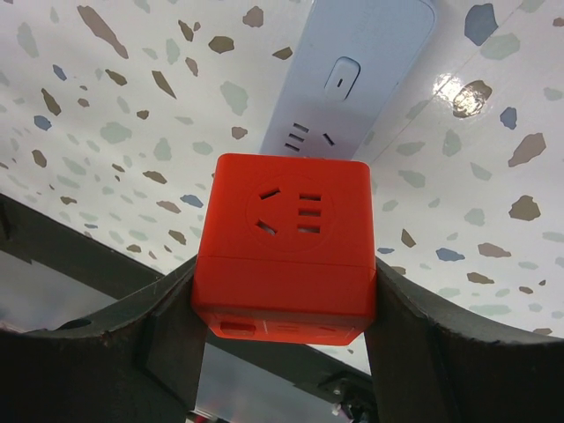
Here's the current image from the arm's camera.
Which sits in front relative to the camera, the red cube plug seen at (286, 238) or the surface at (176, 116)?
The red cube plug seen at (286, 238).

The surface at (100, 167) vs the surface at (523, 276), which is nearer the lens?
The surface at (523, 276).

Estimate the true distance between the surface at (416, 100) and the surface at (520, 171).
68 mm.

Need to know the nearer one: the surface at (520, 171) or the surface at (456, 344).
The surface at (456, 344).

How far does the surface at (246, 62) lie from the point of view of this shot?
177 mm.

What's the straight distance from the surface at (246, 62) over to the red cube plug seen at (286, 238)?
108 mm.

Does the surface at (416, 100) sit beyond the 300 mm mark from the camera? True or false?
False.

